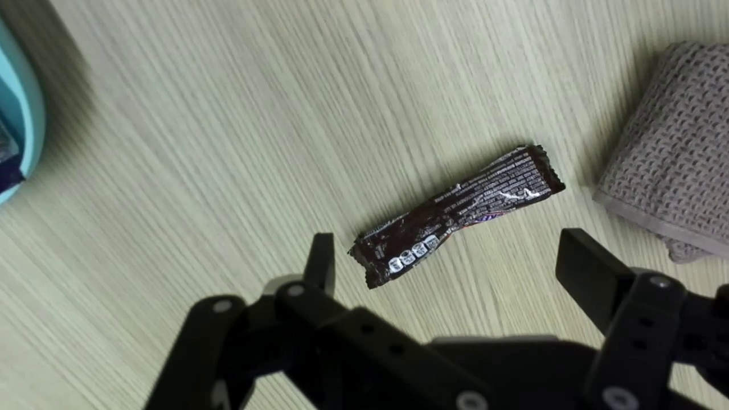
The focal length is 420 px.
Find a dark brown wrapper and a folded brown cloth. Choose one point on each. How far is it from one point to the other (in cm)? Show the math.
Dark brown wrapper: at (455, 213), depth ≈ 23.1 cm
Folded brown cloth: at (678, 153), depth ≈ 21.6 cm
Difference across the image ≈ 11.7 cm
Depth difference = 23.1 − 21.6 = 1.5 cm
Straight-line distance = √(difference across the image² + depth difference²) = √(11.7² + 1.5²) = 11.8 cm
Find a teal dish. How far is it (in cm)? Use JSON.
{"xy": [31, 114], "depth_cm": 20.1}
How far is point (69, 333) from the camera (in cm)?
29.4
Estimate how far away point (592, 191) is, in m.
0.26
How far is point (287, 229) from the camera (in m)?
0.27
